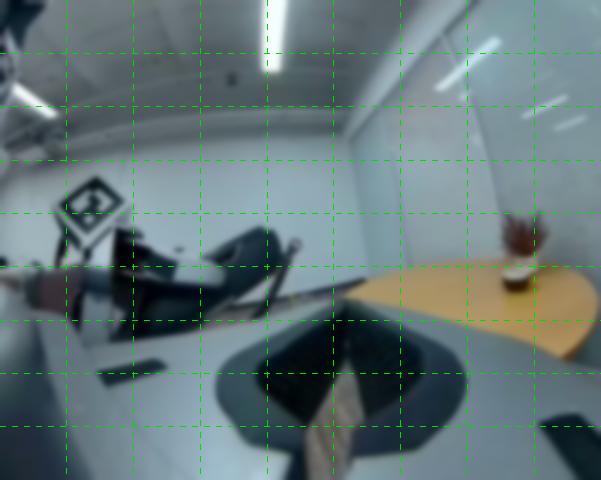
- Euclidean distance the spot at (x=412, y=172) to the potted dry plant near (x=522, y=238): 1.22 m.
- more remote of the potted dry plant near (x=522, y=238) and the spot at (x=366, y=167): The spot at (x=366, y=167).
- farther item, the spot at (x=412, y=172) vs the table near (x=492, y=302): The spot at (x=412, y=172).
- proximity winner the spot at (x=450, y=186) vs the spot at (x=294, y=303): The spot at (x=450, y=186).
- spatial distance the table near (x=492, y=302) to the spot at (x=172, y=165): 3.83 m.
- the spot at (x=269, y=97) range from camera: 2.70 m.
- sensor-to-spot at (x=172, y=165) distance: 2.93 m.
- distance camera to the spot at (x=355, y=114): 2.38 m.
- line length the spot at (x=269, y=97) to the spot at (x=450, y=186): 2.85 m.
